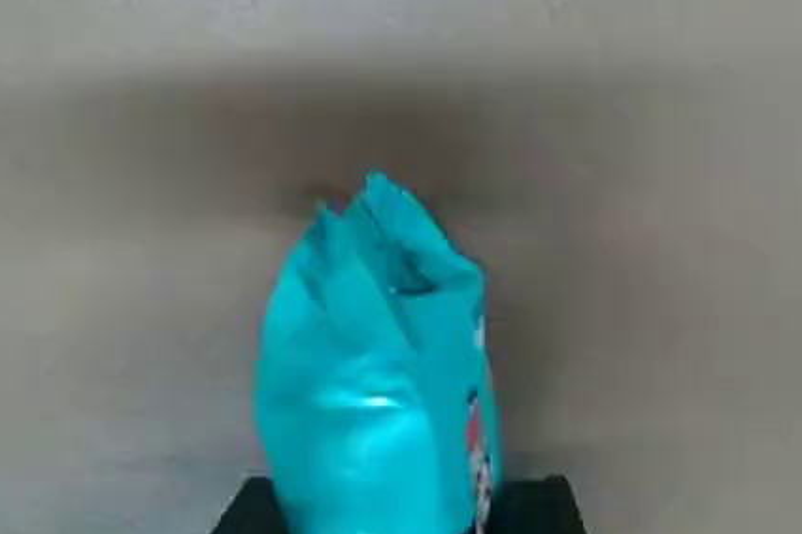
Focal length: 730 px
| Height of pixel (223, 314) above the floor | 0.0 cm |
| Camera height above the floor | 15.0 cm |
